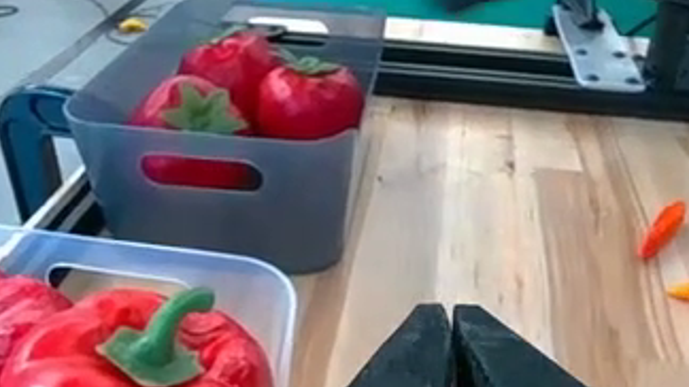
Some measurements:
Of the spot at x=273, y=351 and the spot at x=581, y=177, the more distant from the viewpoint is the spot at x=581, y=177.
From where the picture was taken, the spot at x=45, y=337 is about 8 in away.
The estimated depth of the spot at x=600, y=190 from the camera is 17 in.
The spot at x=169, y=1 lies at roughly 135 in from the camera.
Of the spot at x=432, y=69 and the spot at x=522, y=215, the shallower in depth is the spot at x=522, y=215.
